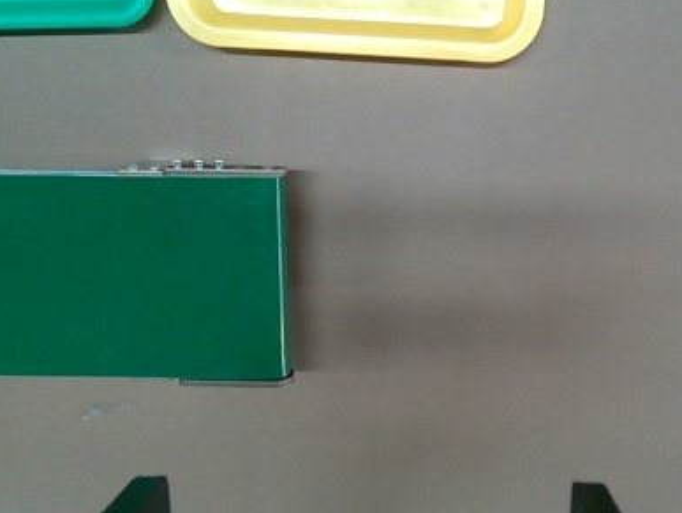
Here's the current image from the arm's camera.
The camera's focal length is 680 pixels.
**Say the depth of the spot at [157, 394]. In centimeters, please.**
Around 60.4 cm.

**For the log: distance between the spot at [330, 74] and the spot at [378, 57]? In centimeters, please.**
3.8 cm or so.

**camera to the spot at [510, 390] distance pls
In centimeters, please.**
It's about 56.7 cm away.

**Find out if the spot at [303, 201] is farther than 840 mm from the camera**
No

